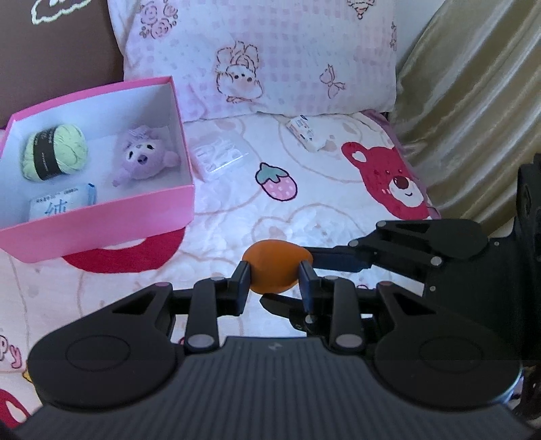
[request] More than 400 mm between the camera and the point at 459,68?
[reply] Yes
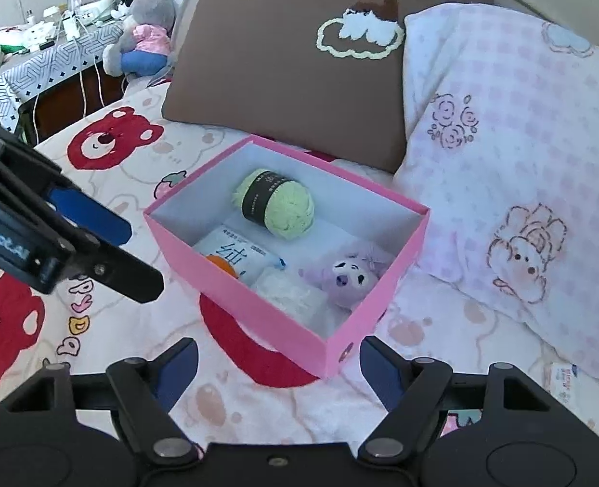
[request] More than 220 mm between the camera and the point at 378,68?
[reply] Yes
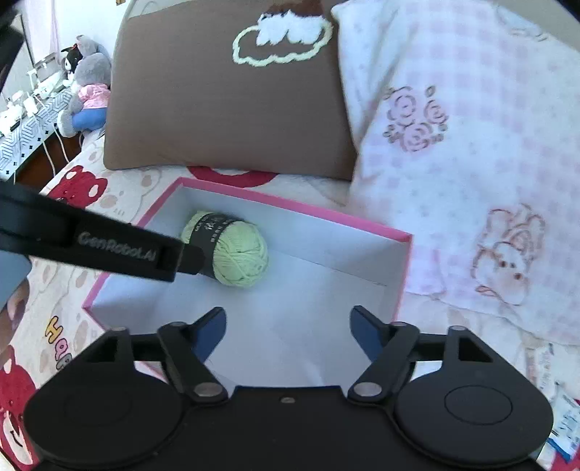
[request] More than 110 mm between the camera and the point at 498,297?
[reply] Yes
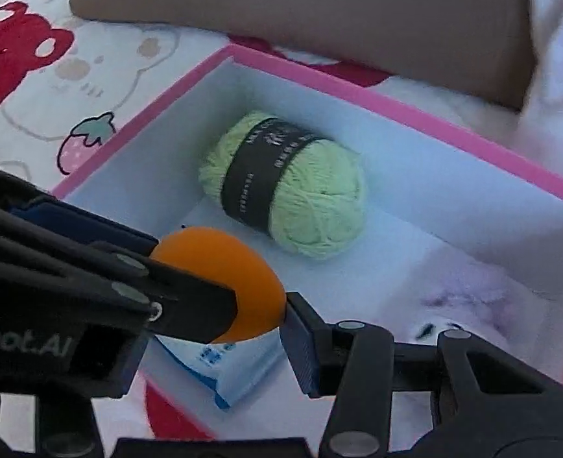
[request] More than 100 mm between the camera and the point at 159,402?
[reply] Yes
